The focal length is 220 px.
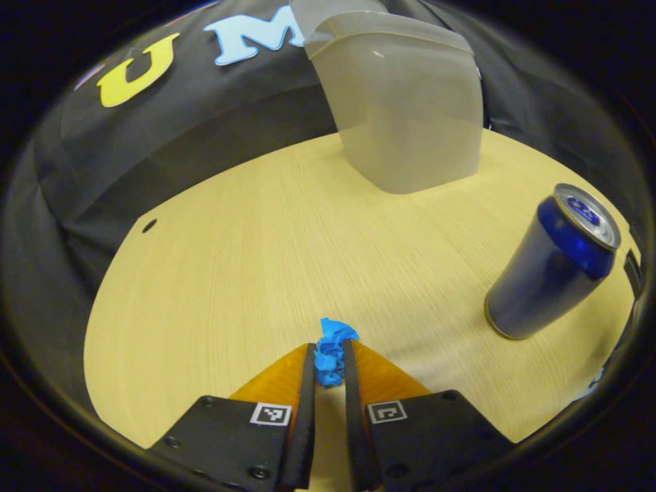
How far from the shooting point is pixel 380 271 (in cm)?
19.6

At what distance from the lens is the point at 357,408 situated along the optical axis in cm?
6.4

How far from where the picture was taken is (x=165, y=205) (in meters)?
0.56

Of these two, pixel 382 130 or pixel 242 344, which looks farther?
pixel 382 130

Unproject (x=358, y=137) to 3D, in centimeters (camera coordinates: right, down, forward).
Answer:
(4.4, -17.7, 27.4)

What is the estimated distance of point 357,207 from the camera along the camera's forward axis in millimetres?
278

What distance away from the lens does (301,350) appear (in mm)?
126

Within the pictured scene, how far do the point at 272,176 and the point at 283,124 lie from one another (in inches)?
11.55

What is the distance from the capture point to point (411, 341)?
0.14 m

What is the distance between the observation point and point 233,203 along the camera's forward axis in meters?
0.38

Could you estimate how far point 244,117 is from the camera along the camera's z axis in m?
0.51

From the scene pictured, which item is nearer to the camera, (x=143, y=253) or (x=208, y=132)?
(x=143, y=253)

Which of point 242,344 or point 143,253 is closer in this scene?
point 242,344

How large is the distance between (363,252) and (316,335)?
104 mm

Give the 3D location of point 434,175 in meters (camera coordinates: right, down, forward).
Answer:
(0.150, -0.114, 0.267)

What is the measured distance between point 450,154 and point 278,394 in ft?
1.12

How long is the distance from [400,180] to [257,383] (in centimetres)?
28.2

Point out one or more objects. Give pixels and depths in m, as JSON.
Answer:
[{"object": "crumpled paper", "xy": [333, 348], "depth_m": 0.130}]
